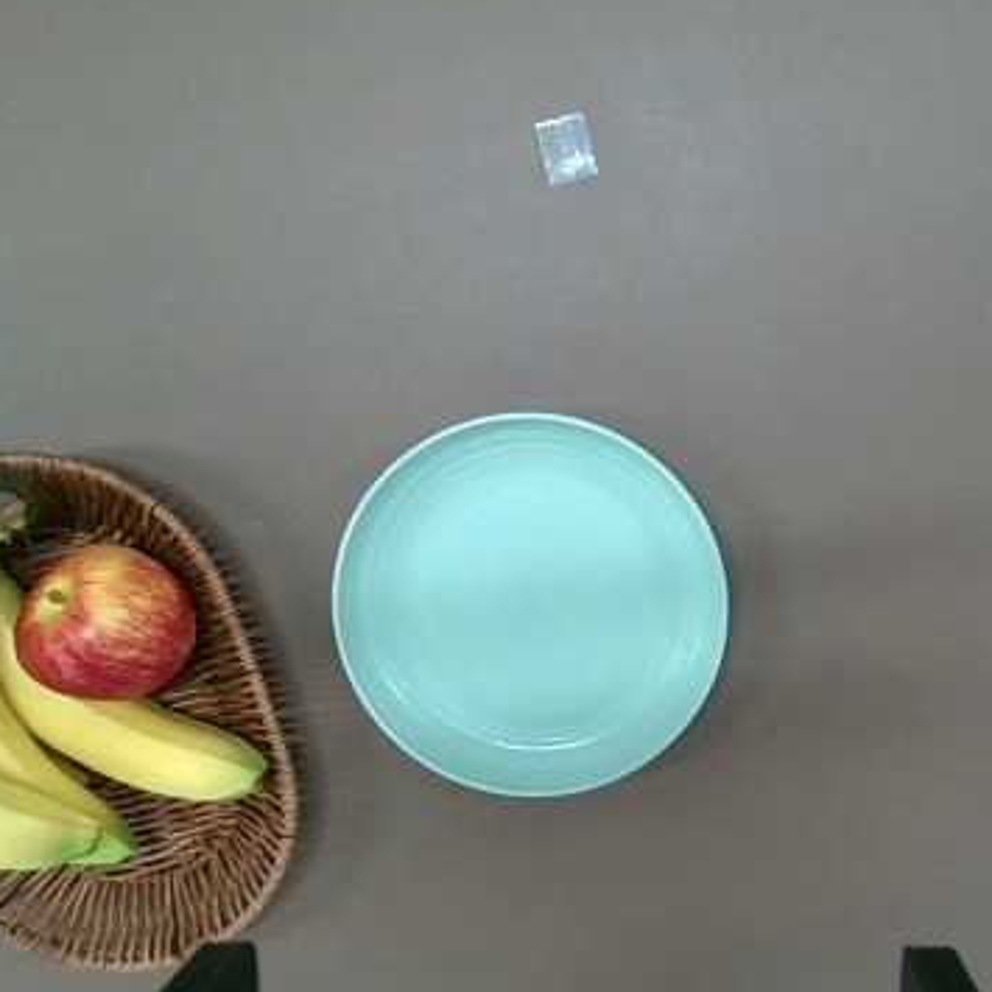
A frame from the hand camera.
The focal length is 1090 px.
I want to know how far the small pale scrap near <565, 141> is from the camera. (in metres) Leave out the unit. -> 0.521
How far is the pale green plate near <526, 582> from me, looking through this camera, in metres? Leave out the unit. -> 0.560
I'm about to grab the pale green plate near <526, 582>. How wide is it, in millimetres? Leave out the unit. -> 197
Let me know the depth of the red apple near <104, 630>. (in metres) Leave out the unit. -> 0.488
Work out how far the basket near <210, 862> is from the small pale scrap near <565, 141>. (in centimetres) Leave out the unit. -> 42.1
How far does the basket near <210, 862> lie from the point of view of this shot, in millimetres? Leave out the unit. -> 584
